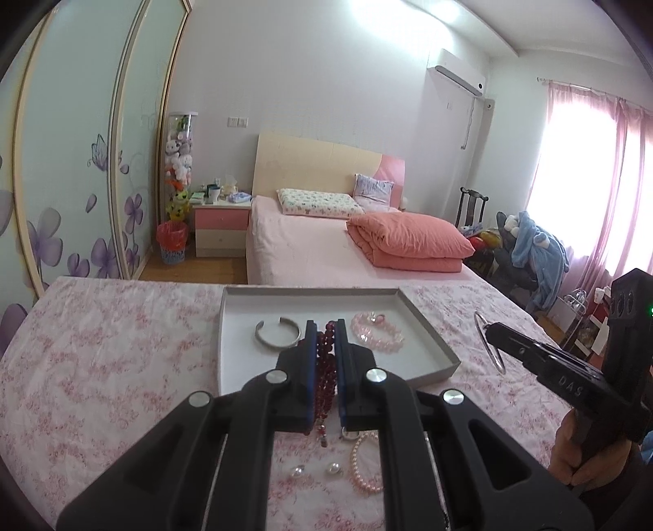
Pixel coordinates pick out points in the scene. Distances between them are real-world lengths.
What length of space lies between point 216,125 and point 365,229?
5.028 feet

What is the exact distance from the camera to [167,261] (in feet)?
5.563

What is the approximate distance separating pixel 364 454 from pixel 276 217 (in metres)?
1.646

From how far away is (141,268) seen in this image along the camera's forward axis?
5.030 ft

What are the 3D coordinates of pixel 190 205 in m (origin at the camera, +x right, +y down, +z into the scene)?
(-1.063, -0.483, 1.734)

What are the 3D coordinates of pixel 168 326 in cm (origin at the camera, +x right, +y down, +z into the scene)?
(-23.5, 8.9, 31.4)

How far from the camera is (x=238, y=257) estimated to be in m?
2.009

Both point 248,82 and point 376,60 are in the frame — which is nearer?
point 248,82

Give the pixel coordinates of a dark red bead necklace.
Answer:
(327, 368)

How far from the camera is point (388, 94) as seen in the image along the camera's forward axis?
2014mm

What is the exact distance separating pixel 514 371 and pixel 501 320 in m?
0.183

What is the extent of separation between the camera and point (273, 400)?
0.065 m

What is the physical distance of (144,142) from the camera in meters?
1.298

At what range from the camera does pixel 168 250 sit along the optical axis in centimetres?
165.1

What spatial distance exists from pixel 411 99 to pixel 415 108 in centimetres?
10.2

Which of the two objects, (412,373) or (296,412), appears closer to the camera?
(296,412)

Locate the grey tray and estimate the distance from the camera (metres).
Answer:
(429, 327), 0.391 metres

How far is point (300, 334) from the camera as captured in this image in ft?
1.157

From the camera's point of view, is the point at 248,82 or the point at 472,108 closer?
the point at 248,82
